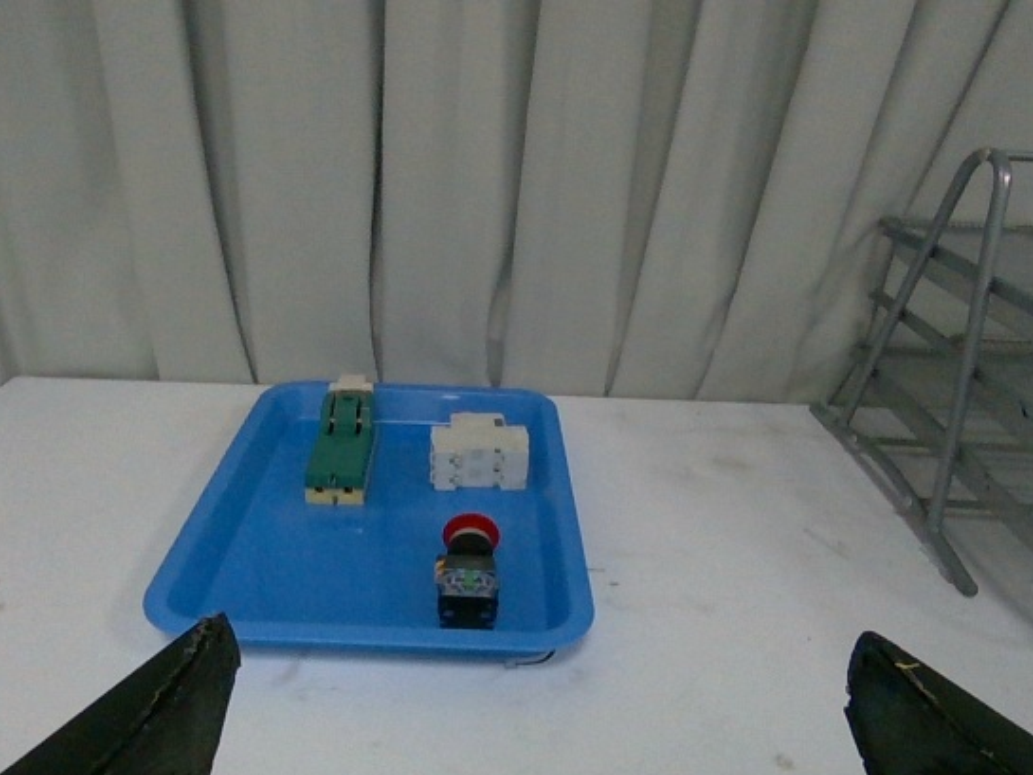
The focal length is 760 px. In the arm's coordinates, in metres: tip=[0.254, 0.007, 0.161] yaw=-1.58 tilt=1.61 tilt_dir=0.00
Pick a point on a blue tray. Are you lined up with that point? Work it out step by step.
Blue tray: pixel (304, 576)
Where the gripper would land, going straight down: below the picture
Gap right in the picture ≈ -0.106 m
Gap up in the picture ≈ 0.332 m
Picture right, in the arm's axes = (cos(yaw), sin(yaw)) = (cos(-1.58), sin(-1.58)) = (-0.009, -1.000)
Picture up, in the arm's axes = (-sin(yaw), cos(yaw)) = (1.000, -0.009)
Move = gap right × picture right + gap up × picture up = -0.106 × (-0.009, -1.000) + 0.332 × (1.000, -0.009) = (0.333, 0.103) m
New position = tip + move = (0.254, 0.007) + (0.333, 0.103) = (0.587, 0.110) m
Distance to move = √(0.333² + 0.103²) = 0.349 m
Lined up (within 0.02 m)? 0.349 ≥ 0.02, so no
